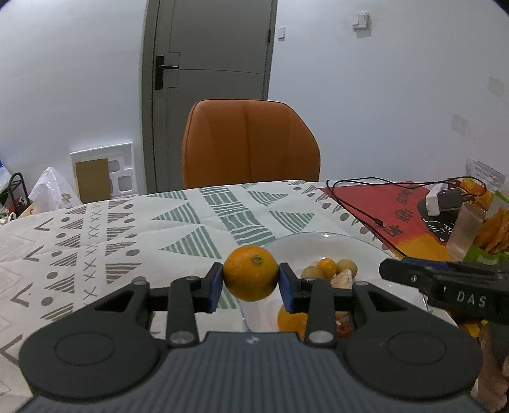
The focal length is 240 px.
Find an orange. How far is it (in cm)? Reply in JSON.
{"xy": [250, 270], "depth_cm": 13.6}
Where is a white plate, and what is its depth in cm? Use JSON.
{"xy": [303, 250], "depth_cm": 28.6}
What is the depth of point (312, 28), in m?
1.01
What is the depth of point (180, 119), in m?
1.46
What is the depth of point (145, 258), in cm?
27.3
